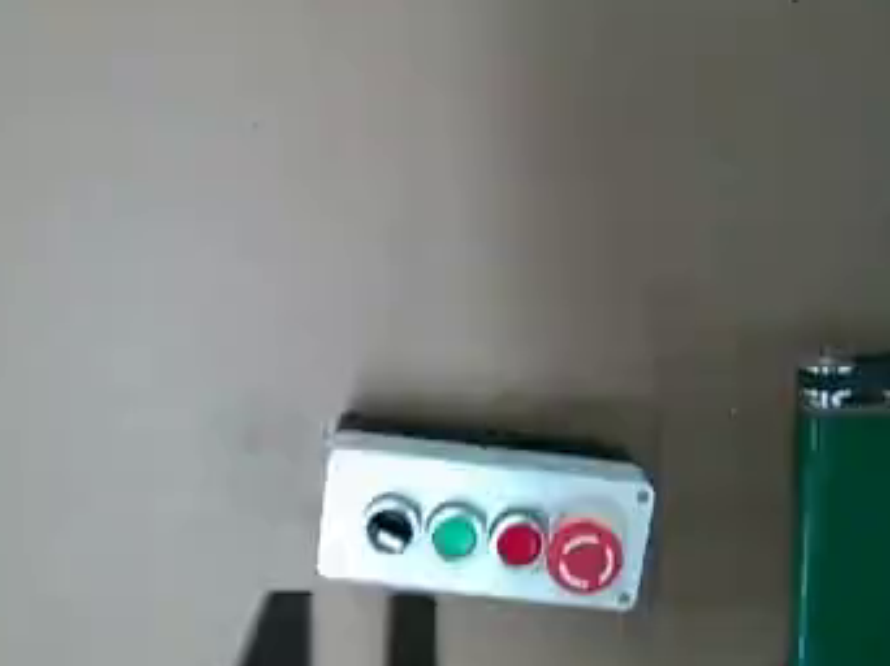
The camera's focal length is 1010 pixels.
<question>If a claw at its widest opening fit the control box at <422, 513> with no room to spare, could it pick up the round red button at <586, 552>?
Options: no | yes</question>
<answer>yes</answer>
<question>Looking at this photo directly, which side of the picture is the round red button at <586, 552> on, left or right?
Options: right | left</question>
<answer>right</answer>
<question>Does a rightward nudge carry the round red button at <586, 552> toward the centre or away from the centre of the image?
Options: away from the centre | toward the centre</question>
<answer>away from the centre</answer>
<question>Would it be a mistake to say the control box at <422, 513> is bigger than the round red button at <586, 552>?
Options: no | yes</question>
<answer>no</answer>
